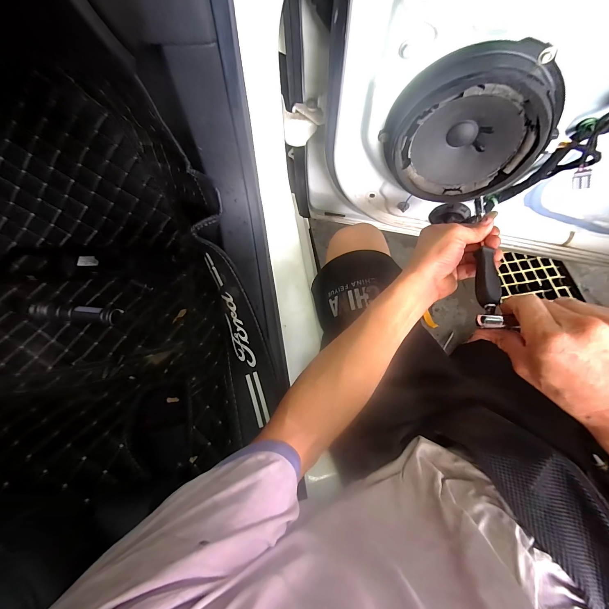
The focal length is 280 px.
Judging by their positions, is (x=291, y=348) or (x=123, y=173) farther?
(x=123, y=173)

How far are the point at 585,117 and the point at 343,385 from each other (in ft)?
1.343

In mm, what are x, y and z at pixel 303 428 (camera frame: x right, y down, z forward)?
(-1, 135, 305)

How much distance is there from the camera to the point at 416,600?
21.1 cm

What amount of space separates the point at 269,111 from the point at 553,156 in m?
0.377

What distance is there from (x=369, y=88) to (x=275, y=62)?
135mm

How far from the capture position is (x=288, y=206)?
0.529 m

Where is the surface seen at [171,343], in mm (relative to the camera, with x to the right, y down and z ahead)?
(-240, 70, 502)

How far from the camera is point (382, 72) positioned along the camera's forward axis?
301 mm

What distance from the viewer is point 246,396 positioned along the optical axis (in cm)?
37.8

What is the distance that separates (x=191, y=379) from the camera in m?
0.445

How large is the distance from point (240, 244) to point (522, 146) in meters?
0.397

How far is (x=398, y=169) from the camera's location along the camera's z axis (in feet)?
1.208

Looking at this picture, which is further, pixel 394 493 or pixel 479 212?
pixel 479 212

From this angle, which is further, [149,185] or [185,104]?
[149,185]

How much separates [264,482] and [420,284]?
26.6cm

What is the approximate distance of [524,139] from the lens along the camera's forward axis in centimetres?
30.9

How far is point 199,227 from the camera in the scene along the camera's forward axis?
0.444 meters

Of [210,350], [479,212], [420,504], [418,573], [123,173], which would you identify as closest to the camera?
[418,573]

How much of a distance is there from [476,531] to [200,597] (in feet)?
0.886

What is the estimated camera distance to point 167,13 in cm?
26.6

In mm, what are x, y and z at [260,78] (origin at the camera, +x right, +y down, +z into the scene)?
(-59, -297, 368)

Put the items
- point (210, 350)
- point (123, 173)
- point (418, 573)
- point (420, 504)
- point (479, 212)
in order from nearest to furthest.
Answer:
point (418, 573) → point (420, 504) → point (479, 212) → point (210, 350) → point (123, 173)
